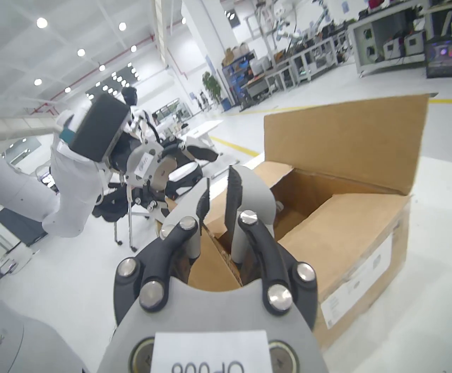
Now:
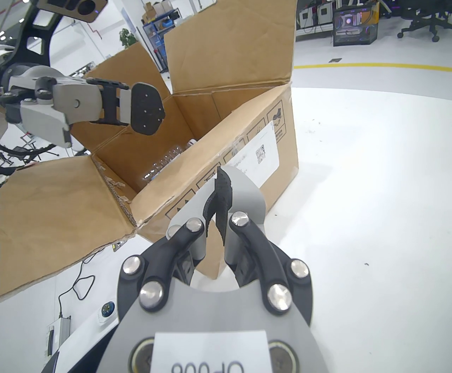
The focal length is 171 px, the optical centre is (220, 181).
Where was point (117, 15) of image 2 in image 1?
[201, 59]
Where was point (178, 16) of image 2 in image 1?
[254, 57]
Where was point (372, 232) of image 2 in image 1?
out of view
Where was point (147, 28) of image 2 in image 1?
[225, 70]
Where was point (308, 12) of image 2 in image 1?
[393, 43]
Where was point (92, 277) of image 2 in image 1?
hidden
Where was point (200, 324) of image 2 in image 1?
on the gripper
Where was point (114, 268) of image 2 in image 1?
hidden
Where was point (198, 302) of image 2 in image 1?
on the gripper
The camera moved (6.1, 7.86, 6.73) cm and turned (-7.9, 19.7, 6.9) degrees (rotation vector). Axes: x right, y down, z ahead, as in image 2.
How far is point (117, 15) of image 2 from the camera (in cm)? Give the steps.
In image 1: (201, 59)
Lens distortion: too large to triangulate
Estimated depth ≈ 458.7 cm
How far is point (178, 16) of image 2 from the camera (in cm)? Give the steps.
In image 1: (254, 57)
Lens distortion: too large to triangulate
Estimated depth ≈ 460.4 cm
